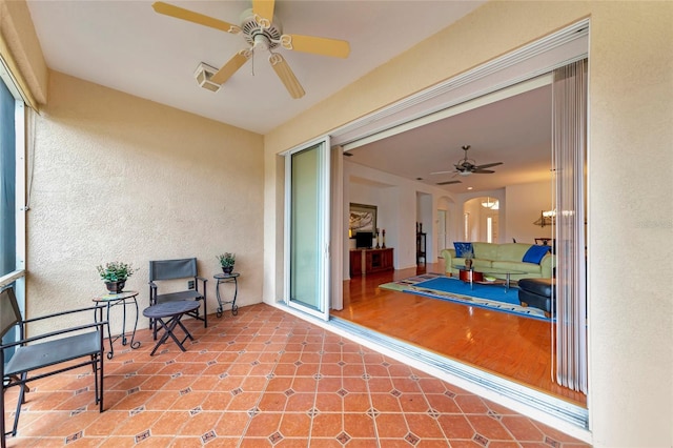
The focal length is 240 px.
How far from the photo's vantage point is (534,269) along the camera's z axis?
4.89 m

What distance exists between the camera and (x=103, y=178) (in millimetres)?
2703

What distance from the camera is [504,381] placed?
181cm

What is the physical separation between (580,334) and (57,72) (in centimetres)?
500

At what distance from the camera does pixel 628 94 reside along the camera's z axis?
120 cm

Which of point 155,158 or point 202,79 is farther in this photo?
point 155,158

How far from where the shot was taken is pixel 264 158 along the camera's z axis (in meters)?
4.06

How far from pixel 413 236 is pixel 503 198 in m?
4.09

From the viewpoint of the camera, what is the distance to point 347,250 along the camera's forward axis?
5.73 meters

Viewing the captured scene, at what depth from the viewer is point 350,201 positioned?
6.66 metres

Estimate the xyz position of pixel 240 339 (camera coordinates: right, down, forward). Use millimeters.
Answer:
(-1073, 1284, 2703)

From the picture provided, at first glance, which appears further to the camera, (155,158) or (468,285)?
(468,285)

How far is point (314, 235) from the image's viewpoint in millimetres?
3352

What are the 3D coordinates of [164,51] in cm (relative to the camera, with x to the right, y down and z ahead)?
(-154, -155, 217)

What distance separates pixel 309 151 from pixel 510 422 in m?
3.34

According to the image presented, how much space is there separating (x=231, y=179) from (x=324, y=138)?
1.63 metres

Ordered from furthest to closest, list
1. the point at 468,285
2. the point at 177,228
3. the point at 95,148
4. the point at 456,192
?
the point at 456,192 > the point at 468,285 > the point at 177,228 > the point at 95,148

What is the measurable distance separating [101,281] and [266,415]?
97.6 inches

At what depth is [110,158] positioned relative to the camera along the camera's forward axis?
2744mm

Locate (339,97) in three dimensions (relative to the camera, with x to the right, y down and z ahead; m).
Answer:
(0.03, -1.46, 2.79)

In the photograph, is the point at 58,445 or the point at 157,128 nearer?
the point at 58,445

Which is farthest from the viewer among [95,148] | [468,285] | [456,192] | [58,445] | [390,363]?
[456,192]

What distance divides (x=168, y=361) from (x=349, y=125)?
2.97 m
